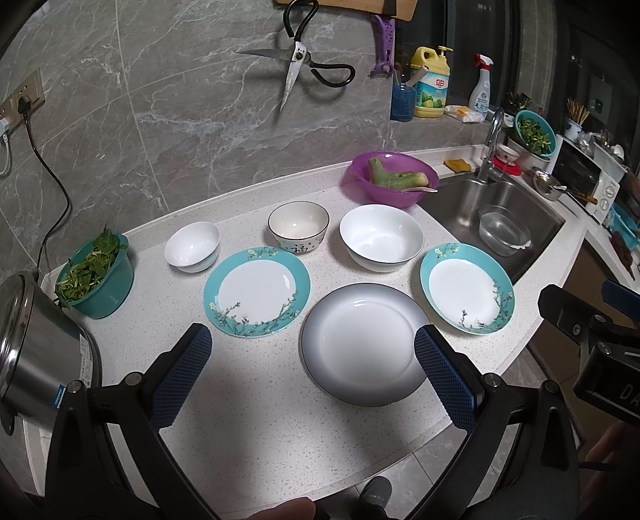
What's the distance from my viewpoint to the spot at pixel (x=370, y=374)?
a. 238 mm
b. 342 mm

b. 342 mm

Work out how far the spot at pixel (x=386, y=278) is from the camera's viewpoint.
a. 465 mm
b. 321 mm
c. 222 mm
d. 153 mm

a. 465 mm

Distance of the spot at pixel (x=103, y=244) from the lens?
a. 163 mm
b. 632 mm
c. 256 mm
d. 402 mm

d. 402 mm

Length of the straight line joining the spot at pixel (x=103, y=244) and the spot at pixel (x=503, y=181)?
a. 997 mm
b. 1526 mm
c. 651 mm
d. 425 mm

b. 1526 mm

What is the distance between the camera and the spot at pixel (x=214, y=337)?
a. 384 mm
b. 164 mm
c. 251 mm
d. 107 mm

a. 384 mm

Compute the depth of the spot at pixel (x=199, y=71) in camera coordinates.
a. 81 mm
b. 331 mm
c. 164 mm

b. 331 mm

